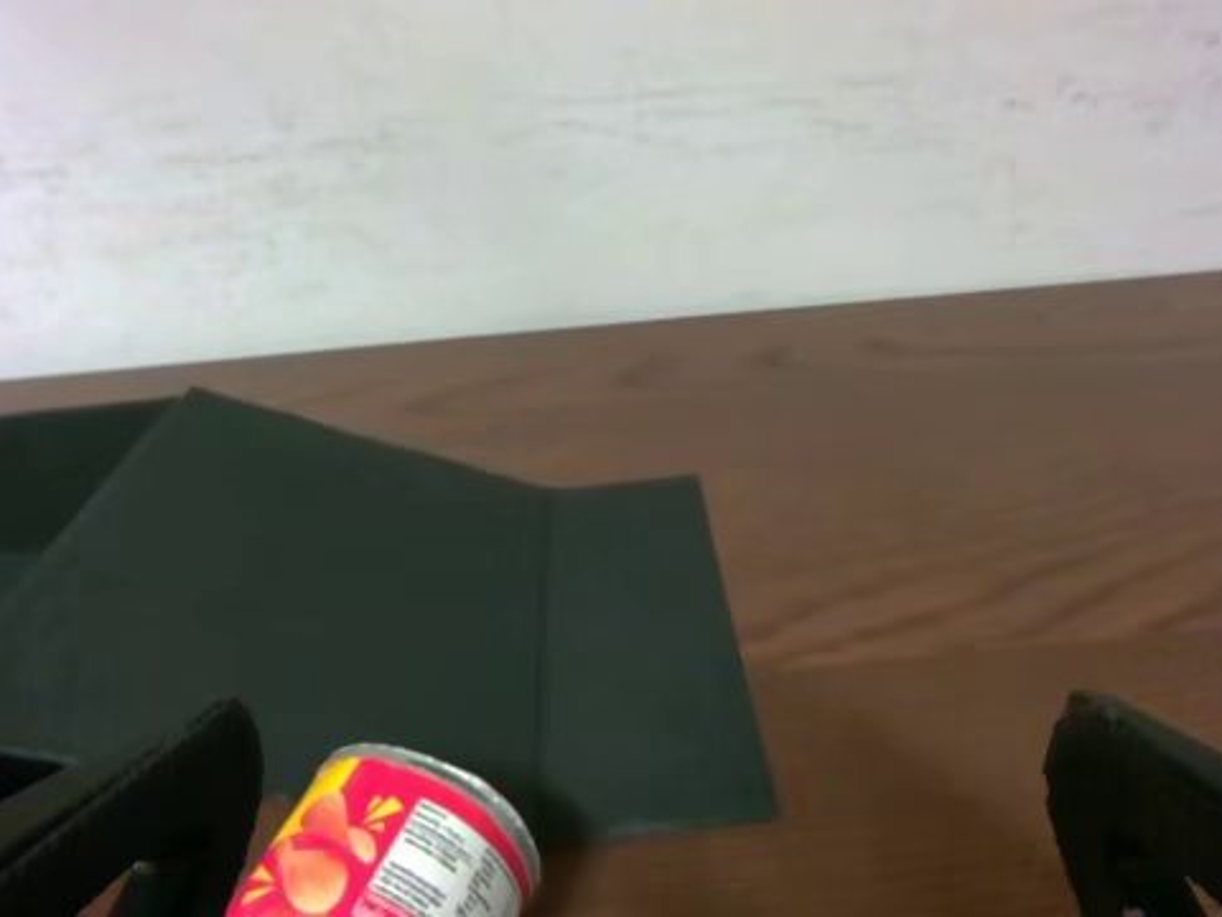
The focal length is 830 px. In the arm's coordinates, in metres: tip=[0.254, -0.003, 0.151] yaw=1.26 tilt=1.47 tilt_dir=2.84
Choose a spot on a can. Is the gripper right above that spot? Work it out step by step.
Can: at (403, 841)
Going straight down, the gripper lands: below the picture
Gap right in the picture ≈ -0.066 m
Gap up in the picture ≈ 0.055 m
Picture right, in the arm's axes = (cos(yaw), sin(yaw)) = (cos(1.26), sin(1.26)) = (0.306, 0.952)
Picture up, in the arm's axes = (-sin(yaw), cos(yaw)) = (-0.952, 0.306)
Move = gap right × picture right + gap up × picture up = -0.066 × (0.306, 0.952) + 0.055 × (-0.952, 0.306) = (-0.073, -0.046) m
Goal = tip + move = (0.254, -0.003) + (-0.073, -0.046) = (0.181, -0.049) m
Length of the move = √((-0.073)² + (-0.046)²) = 0.086 m
Lined up (within 0.02 m)? 0.086 ≥ 0.02, so no
